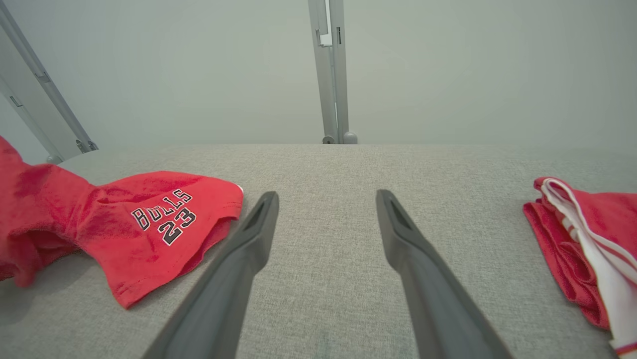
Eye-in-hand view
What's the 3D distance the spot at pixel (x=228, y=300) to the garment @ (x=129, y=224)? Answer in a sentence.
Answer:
The direct distance between the spot at pixel (x=228, y=300) and the garment @ (x=129, y=224) works out to 20.3 centimeters.
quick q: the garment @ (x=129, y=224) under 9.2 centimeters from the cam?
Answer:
No.
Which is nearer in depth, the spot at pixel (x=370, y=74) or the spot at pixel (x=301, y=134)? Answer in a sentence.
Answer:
Measured from the camera, the closer of the spot at pixel (x=370, y=74) and the spot at pixel (x=301, y=134) is the spot at pixel (x=370, y=74).
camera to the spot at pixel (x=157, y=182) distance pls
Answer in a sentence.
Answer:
From the lens, the spot at pixel (x=157, y=182) is about 25.1 centimeters away.
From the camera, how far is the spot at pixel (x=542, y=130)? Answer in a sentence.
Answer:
The estimated depth of the spot at pixel (x=542, y=130) from the camera is 54.6 centimeters.
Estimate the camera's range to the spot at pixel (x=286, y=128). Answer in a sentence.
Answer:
The depth of the spot at pixel (x=286, y=128) is 69.6 centimeters.
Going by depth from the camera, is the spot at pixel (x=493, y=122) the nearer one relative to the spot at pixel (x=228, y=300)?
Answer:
No.
